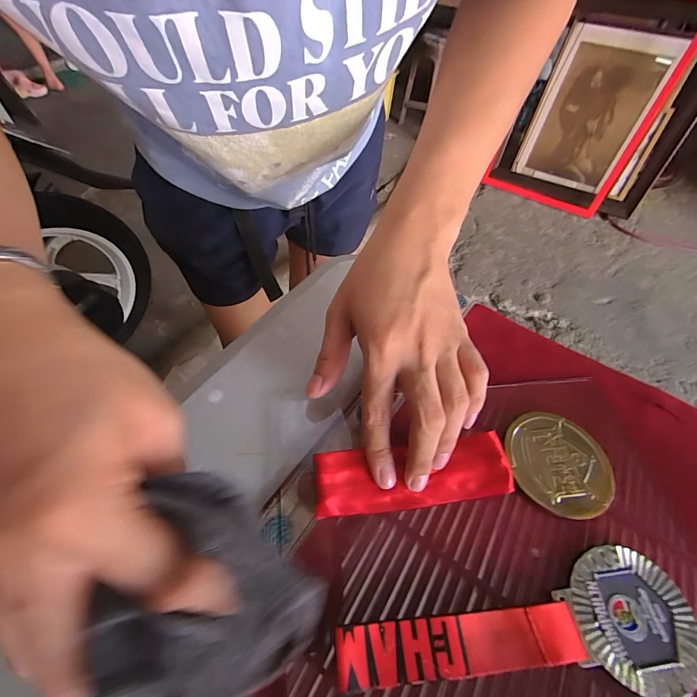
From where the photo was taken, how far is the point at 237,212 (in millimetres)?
457

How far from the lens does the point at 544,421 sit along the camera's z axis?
26.6 cm

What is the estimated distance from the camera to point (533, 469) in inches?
9.59

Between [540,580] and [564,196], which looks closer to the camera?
[540,580]

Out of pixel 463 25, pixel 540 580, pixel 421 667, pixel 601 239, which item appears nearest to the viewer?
pixel 421 667

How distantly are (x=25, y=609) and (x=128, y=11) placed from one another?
0.814 ft

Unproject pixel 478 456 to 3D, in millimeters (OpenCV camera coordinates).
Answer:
(86, 73, 238)

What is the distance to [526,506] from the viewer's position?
0.775ft

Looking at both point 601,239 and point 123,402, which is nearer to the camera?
point 123,402

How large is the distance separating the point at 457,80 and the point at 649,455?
30.5cm

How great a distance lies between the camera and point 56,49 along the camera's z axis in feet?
0.62

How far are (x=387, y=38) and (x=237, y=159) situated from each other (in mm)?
138

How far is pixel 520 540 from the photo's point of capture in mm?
222

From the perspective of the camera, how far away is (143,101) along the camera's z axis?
226 millimetres

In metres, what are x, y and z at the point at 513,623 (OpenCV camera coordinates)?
(0.089, 0.149, 0.189)

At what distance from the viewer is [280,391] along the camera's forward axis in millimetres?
271

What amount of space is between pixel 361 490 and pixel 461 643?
9.0 cm

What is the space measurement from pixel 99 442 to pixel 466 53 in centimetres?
32.6

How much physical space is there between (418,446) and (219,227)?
0.38m

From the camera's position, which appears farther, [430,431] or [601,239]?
[601,239]

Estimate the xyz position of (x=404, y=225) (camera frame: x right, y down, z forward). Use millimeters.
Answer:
(36, -80, 237)

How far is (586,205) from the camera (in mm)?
1757

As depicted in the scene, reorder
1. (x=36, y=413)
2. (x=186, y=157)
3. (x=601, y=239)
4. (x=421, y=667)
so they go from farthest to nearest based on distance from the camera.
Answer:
1. (x=601, y=239)
2. (x=186, y=157)
3. (x=421, y=667)
4. (x=36, y=413)
